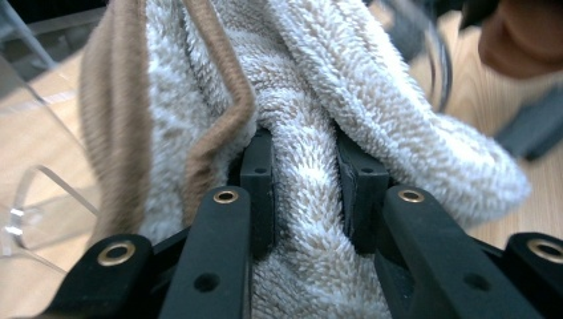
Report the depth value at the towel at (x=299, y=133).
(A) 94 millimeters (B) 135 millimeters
A
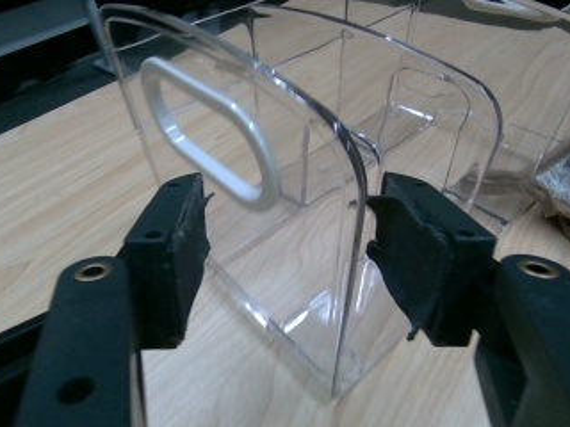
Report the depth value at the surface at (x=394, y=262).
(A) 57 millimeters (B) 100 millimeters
B
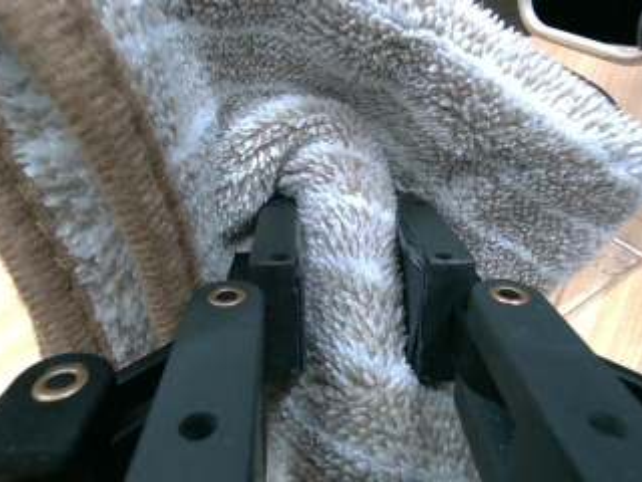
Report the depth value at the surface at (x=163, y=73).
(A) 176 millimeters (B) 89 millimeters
B
